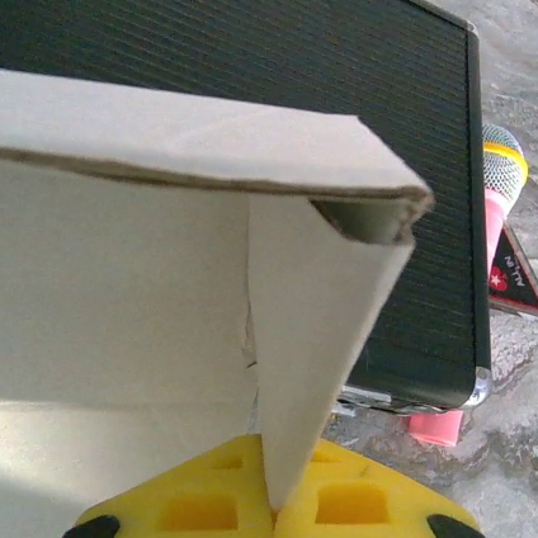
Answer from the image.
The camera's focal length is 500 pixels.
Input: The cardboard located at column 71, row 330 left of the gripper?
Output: Yes
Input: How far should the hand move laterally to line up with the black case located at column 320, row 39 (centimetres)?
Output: Right: 2.3cm
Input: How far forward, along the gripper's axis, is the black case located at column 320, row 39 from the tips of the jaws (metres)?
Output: 0.169m
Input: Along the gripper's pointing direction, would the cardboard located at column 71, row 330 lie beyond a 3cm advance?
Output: Yes
